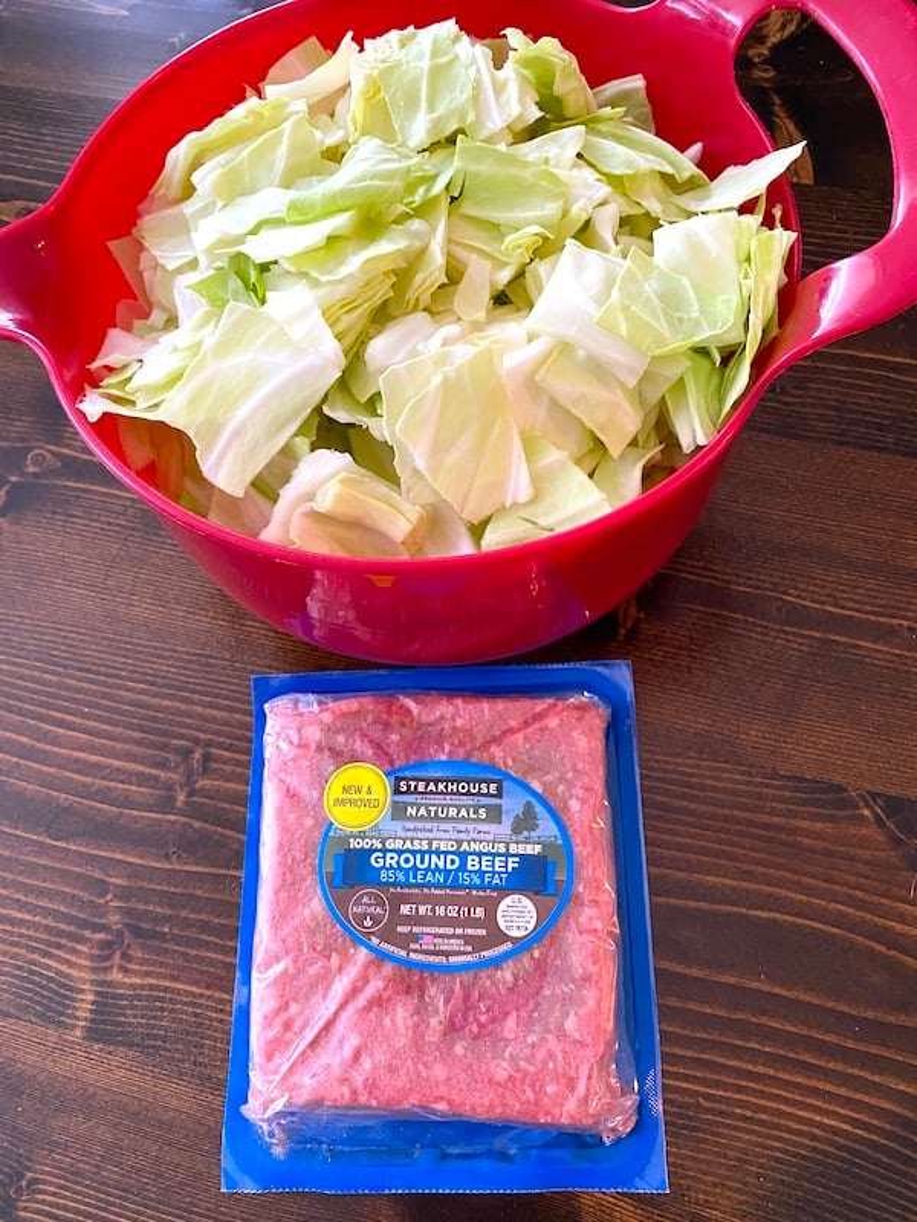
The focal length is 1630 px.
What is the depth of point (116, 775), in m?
0.692
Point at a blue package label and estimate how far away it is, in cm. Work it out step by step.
Position in the image: (443, 862)
Edges: (324, 837), (569, 889)
Span in pixels = √((569 - 324)² + (889 - 837)²) = 250 px
True span ≈ 10.0 cm
Depth = focal length · true span / span in pixels = 1630 · 10.0 / 250 = 65.2 cm
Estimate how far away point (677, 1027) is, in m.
0.640
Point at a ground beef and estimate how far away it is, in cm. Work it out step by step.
Position in the image: (416, 1011)
Edges: (407, 697), (459, 1115)
Span in pixels = √((459 - 407)² + (1115 - 697)²) = 421 px
True span ≈ 16.4 cm
Depth = focal length · true span / span in pixels = 1630 · 16.4 / 421 = 63.5 cm
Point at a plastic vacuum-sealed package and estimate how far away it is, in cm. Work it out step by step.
Position in the image: (447, 938)
Edges: (442, 1190), (451, 668)
Span in pixels = √((451 - 442)² + (1190 - 668)²) = 522 px
True span ≈ 20.5 cm
Depth = focal length · true span / span in pixels = 1630 · 20.5 / 522 = 64.0 cm
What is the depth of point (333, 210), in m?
0.643
